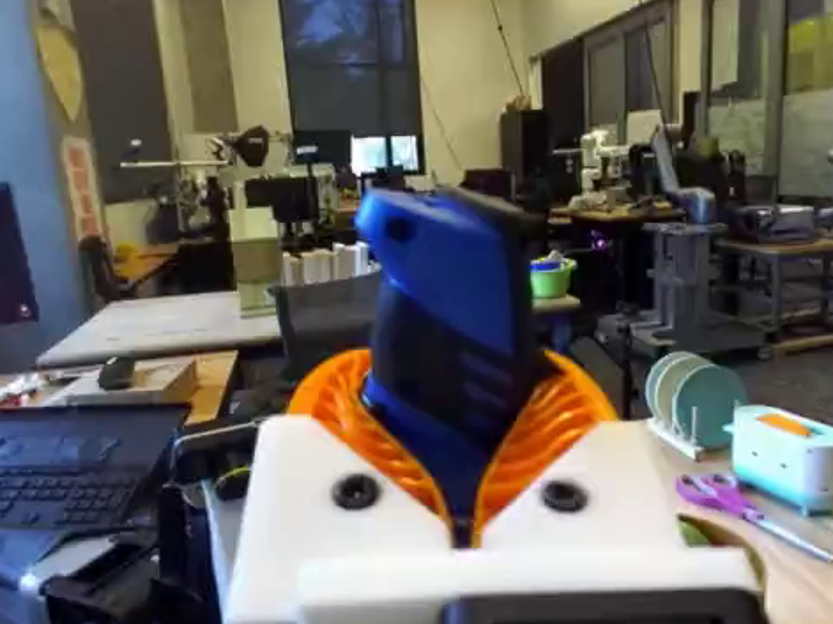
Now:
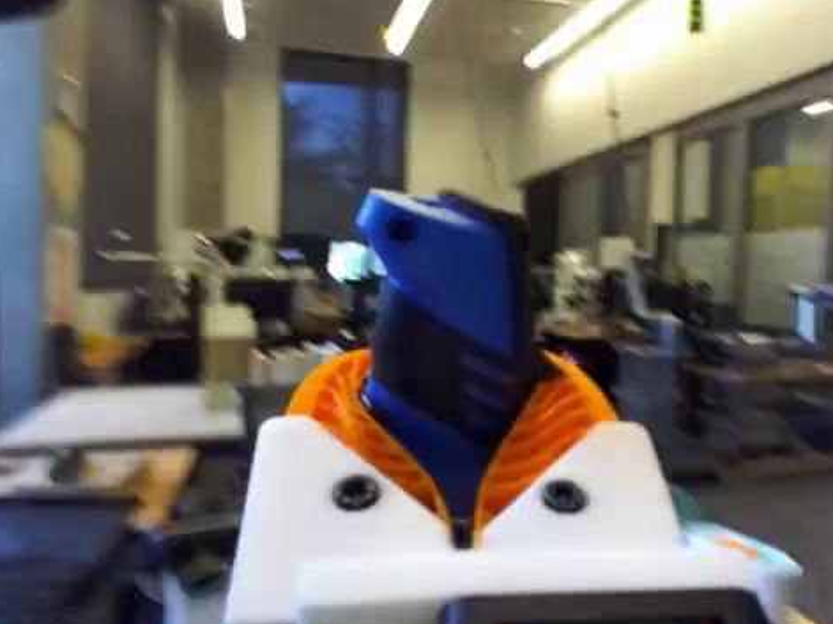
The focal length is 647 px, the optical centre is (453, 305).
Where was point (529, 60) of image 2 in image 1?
out of view
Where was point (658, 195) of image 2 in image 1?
[686, 59]
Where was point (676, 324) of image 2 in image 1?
[709, 199]
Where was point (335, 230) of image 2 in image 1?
[349, 124]
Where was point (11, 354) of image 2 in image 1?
[45, 269]
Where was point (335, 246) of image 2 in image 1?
[353, 140]
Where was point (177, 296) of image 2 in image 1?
[199, 201]
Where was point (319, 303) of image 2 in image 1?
[341, 200]
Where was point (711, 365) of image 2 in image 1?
[747, 240]
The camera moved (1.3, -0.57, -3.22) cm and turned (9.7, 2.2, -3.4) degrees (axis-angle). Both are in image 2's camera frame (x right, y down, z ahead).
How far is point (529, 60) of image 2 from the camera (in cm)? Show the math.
In image 1: out of view, so can't triangulate
Estimated depth ≈ 647.8 cm
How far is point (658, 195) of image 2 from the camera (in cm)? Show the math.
In image 1: (686, 59)
Lens distortion: small
Without the rotation = (686, 59) rotated by (-9.7, -2.2, 3.4) degrees = (659, 193)
Disparity in y = 193 - 195 = -2 px, too small to triangulate
Estimated depth ≈ 556.7 cm
